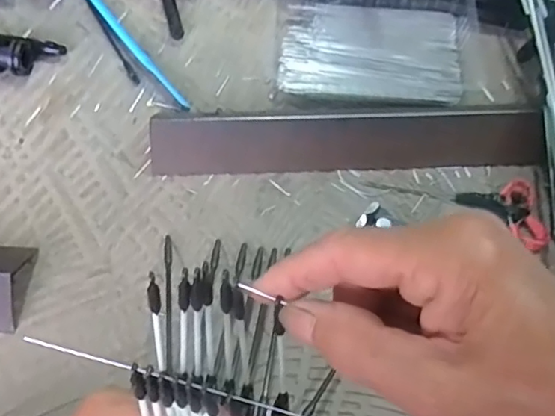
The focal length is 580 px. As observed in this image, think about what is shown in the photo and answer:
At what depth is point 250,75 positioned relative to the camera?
0.411 metres

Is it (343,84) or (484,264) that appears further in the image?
(343,84)

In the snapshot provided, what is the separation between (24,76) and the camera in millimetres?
404

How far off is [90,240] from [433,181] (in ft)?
0.720

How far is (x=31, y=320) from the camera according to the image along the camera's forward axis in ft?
1.058

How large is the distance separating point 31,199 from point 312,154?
0.581ft

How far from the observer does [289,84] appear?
15.95 inches

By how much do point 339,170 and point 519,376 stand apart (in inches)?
9.19

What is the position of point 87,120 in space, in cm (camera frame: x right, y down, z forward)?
(-12.8, -5.9, 39.0)

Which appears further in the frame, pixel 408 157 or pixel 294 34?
pixel 294 34

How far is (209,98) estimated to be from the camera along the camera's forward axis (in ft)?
1.319

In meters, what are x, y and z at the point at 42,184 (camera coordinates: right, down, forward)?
(-0.148, -0.015, 0.365)

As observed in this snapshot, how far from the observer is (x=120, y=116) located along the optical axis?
1.289 feet

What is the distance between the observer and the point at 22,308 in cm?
32.5

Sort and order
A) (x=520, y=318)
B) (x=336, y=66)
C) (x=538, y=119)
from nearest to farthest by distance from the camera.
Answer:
(x=520, y=318)
(x=538, y=119)
(x=336, y=66)

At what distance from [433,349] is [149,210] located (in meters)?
0.230

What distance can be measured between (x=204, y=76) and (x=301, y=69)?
6.9cm

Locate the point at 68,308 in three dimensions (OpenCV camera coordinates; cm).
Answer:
(-11.9, 5.7, 32.9)

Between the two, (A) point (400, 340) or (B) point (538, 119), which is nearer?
(A) point (400, 340)

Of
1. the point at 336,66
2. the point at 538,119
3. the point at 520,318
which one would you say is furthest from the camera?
the point at 336,66

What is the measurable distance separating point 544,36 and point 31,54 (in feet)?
1.145

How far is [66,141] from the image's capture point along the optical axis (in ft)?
1.249

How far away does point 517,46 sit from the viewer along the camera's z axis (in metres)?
0.432
